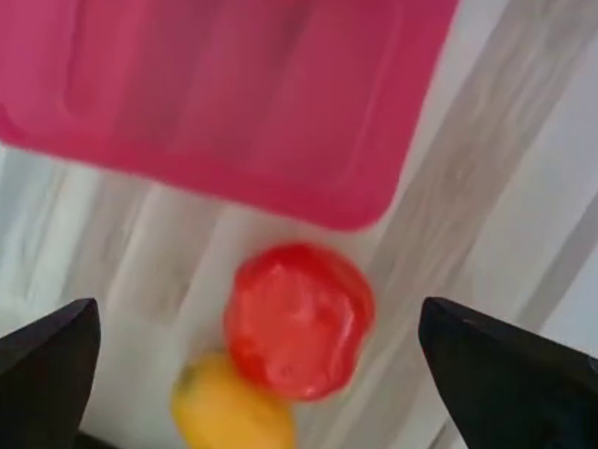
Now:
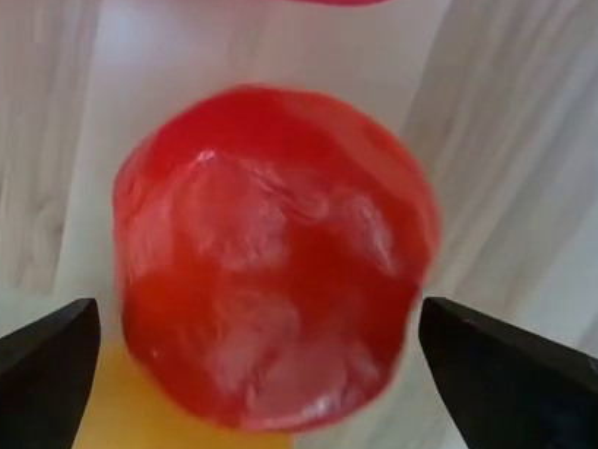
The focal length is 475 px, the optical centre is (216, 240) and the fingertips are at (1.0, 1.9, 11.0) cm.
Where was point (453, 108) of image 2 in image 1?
[393, 261]
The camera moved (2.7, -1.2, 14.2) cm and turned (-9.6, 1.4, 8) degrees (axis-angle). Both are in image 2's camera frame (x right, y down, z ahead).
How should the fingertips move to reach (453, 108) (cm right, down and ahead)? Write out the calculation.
Match in image 1: (393, 261)
Lens distortion: small
With the camera's turn undone = (393, 261) rotated by (9.6, -1.4, -8) degrees = (377, 157)
Parallax in x = 377 - 453 = -76 px
Pixels from centre = 377 - 216 = 161 px
Depth = (focal length · move right - pixels from centre · move ahead) / parallax = (475 · 2.7 - 161 · 14.2) / (-76) = (1282.5 - 2286.2) / (-76) = -1003.7 / (-76) = 13.2 cm
Right of the camera = (x - centre x) · depth / focal length = (453 - 216) · 13.2 / 475 = 6.6 cm
Down from the camera = (y - centre y) · depth / focal length = (108 - 240) · 13.2 / 475 = -3.7 cm
From the fingertips = (right, down, depth) - fingertips = (6.6, -3.7, 13.2) - (1.0, 1.9, 11.0) = (5.6, -5.6, 2.2) cm
Would the fingertips close on that exact spot? no
